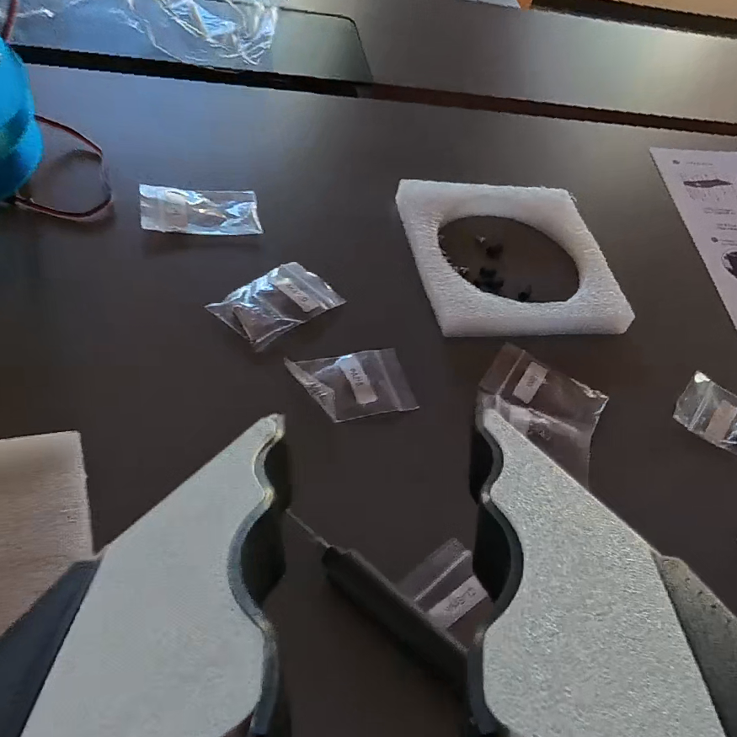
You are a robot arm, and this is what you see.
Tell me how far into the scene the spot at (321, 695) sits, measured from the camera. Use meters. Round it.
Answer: About 0.23 meters from the camera.
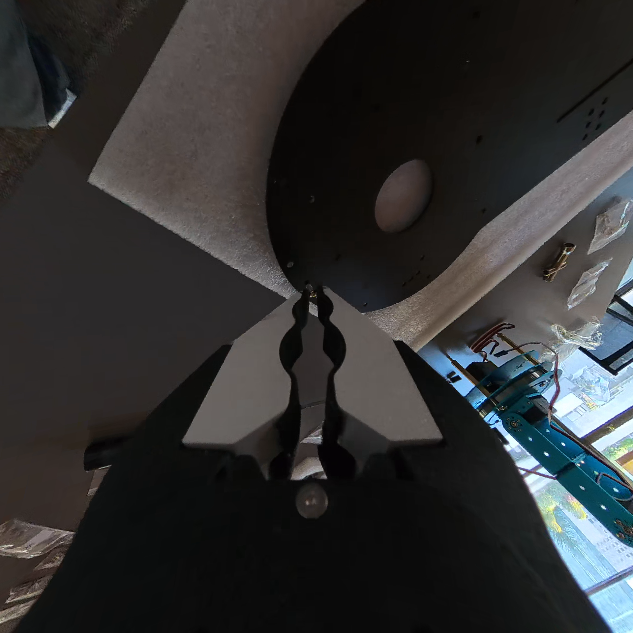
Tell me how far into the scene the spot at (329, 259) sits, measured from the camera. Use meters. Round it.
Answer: About 0.16 meters from the camera.
